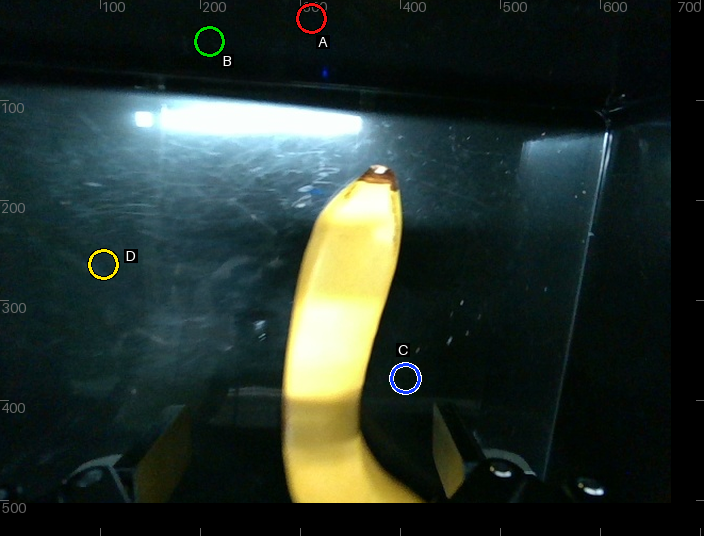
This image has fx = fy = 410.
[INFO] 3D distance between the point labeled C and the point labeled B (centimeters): 16.8
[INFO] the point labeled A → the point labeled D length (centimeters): 13.9
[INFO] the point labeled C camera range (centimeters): 20.2
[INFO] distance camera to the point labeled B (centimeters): 14.6
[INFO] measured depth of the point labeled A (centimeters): 12.5
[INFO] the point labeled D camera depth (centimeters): 18.7
